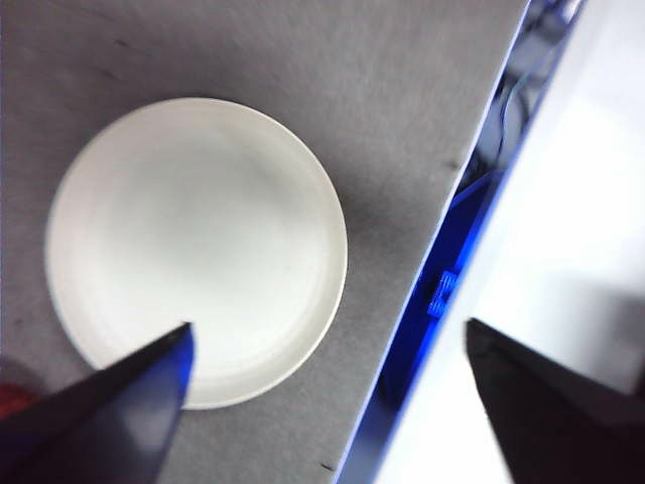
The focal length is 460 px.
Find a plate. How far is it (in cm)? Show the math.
Pixel: (196, 214)
Edges: (59, 187), (335, 309)
Size in pixels = sqrt((335 - 59)^2 + (309 - 187)^2) = 302 px
Real size: about 20.0 cm
Depth = focal length * real size / size in pixels = 460 * 20.0 / 302 = 30.5 cm
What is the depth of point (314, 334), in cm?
29.4
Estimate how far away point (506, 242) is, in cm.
29.4
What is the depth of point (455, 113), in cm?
29.5
